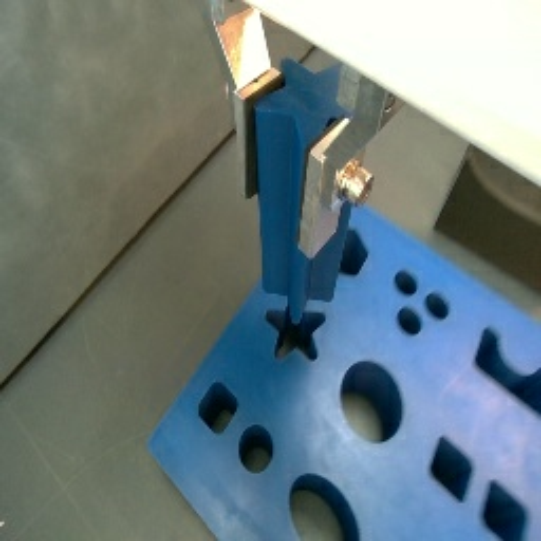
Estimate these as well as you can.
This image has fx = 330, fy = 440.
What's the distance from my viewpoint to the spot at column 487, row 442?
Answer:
21.5 cm
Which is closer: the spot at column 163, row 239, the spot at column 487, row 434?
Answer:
The spot at column 487, row 434
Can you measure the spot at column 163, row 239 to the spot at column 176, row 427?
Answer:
17.5 cm
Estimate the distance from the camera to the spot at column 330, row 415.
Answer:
22.3 cm
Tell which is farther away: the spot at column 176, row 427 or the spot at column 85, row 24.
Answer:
The spot at column 85, row 24
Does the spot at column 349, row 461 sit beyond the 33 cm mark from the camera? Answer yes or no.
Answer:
No
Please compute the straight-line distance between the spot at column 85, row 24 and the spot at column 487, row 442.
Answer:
42.8 cm
